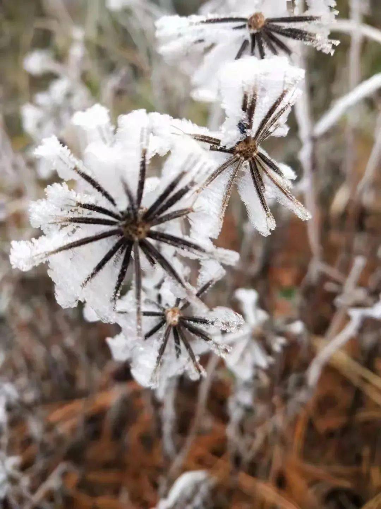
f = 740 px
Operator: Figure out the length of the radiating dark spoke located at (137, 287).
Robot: 12 millimeters
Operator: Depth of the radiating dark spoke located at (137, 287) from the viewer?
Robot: 90 millimeters
